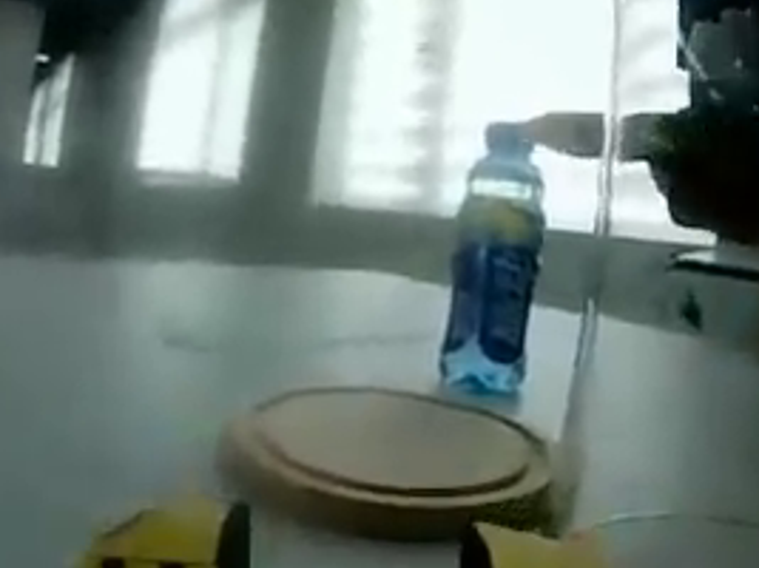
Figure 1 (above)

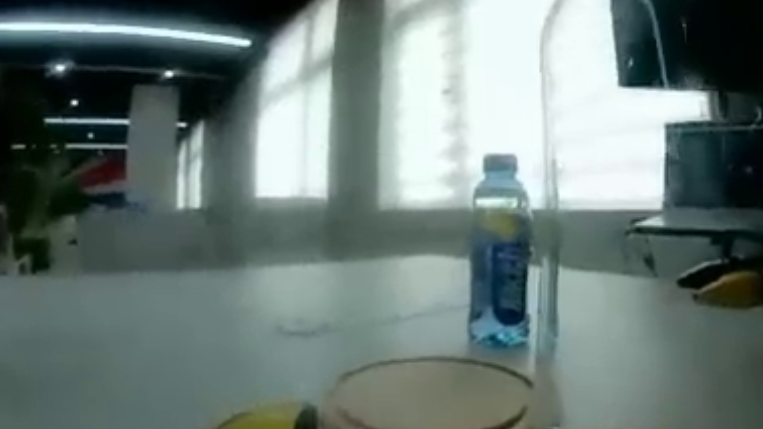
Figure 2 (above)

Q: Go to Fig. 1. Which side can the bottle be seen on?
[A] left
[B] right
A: [B] right
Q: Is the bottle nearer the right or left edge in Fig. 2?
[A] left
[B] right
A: [B] right
